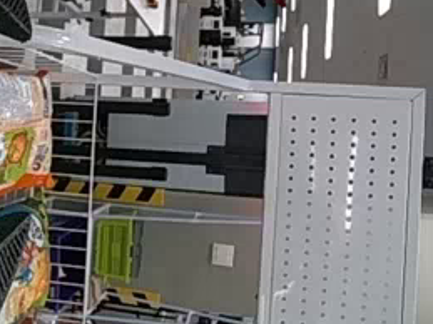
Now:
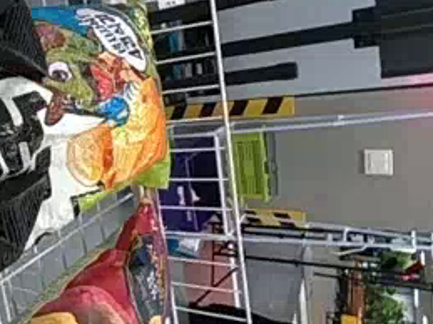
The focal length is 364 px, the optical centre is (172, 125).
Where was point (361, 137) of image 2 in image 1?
[212, 233]
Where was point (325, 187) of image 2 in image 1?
[179, 273]
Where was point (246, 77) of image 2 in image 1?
[126, 172]
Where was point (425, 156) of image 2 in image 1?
[256, 254]
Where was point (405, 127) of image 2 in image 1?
[245, 229]
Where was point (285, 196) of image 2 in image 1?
[144, 277]
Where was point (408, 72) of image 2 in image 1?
[242, 195]
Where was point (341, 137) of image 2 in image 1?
[197, 230]
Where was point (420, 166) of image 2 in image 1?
[252, 262]
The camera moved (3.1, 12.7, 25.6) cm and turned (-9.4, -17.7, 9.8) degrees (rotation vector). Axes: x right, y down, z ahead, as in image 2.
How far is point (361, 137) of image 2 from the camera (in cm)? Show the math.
In image 1: (212, 233)
Lens distortion: small
Corrected for the turn = (212, 233) rotated by (9.4, 17.7, -9.8) degrees = (344, 158)
Parallax in y = 158 − 137 = 21 px
Pixels from centre = 158 − 125 = 33 px
Depth = (focal length × move down − pixels from centre × move ahead) / parallax = (364 × 12.7 − 33 × 25.6) / 21 = (4622.8 − 844.8) / 21 = 3778 / 21 = 179.9 cm
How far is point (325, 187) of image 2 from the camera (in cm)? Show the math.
In image 1: (179, 273)
Lens distortion: small
Corrected for the turn = (179, 273) rotated by (9.4, 17.7, -9.8) degrees = (313, 201)
Parallax in y = 201 − 187 = 14 px
Pixels from centre = 201 − 125 = 76 px
Depth = (focal length × move down − pixels from centre × move ahead) / parallax = (364 × 12.7 − 76 × 25.6) / 14 = (4622.8 − 1945.6) / 14 = 2677.2 / 14 = 191.2 cm
